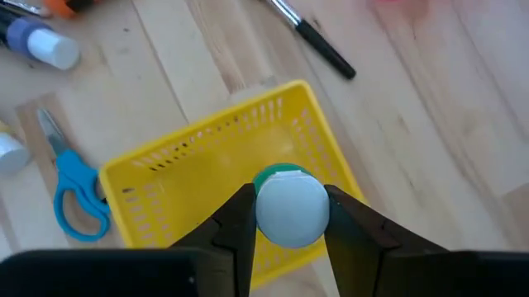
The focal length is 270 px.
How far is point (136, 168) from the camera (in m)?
0.20
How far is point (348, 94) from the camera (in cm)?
24.6
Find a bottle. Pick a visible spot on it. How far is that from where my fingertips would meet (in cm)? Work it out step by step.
Where the fingertips would meet: pixel (290, 195), depth ~ 10.9 cm
Bottle: pixel (28, 36), depth ~ 21.2 cm
Ahead = object depth - fingertip depth = 21.2 - 10.9 = 10.3 cm
Right of the fingertips ~ -19.8 cm
Down from the fingertips ~ -10.9 cm
Total distance = sqrt(ahead**2 + right**2 + down**2) = sqrt(10.3**2 + (-19.8)**2 + (-10.9)**2) = 24.8 cm
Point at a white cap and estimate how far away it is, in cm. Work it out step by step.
Location: (54, 49)
Edge pixels: (47, 63), (59, 35)
Size in the image = sqrt((59 - 47)**2 + (63 - 35)**2) = 30 px
Physical size ~ 2.5 cm
Depth = focal length * physical size / size in the image = 270 * 2.5 / 30 = 22.5 cm
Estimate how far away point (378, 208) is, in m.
0.24
